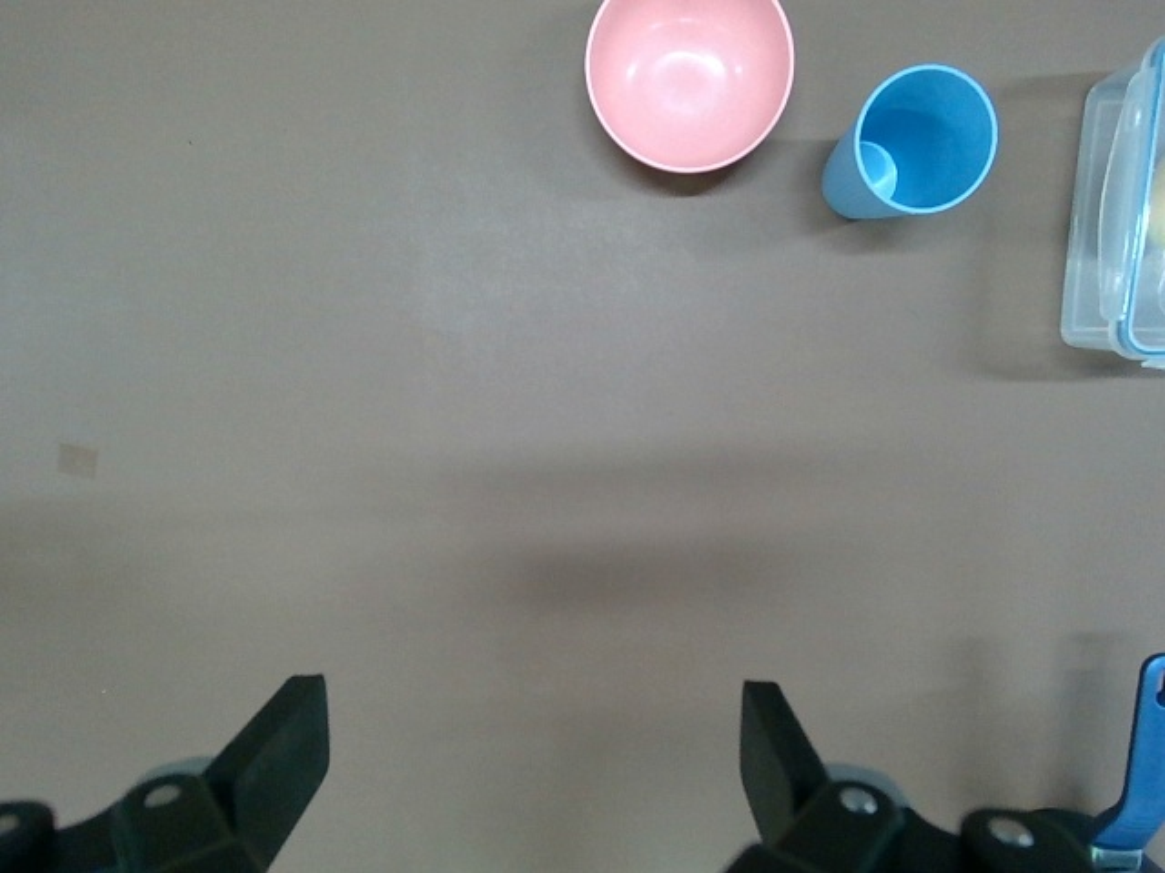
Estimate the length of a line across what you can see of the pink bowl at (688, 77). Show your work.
Physical size ≈ 13.4 cm
Edge pixels: (587, 87), (790, 87)
Size in the image = 790 - 587 = 203 px
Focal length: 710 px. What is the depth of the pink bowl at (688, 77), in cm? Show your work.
Depth = focal length * physical size / size in the image = 710 * 13.4 / 203 = 46.9 cm
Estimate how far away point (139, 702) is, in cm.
57.8
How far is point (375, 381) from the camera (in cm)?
53.7
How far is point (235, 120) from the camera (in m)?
0.513
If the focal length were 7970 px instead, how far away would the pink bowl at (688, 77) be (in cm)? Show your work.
Depth = focal length * physical size / size in the image = 7970 * 13.4 / 203 = 526.1 cm
